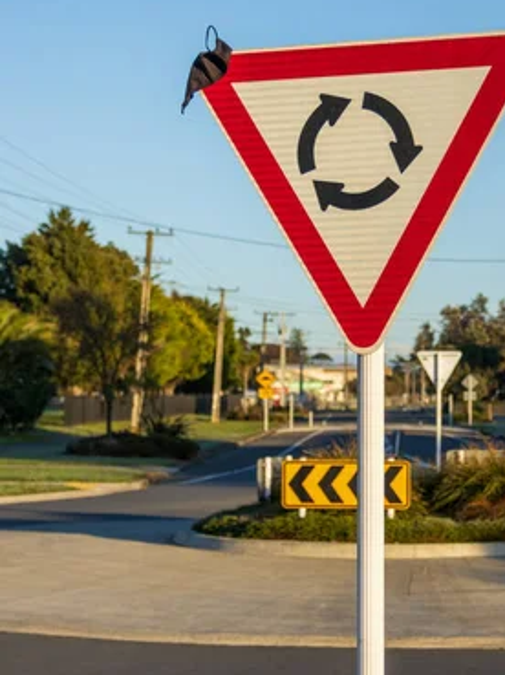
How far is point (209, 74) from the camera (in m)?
3.250
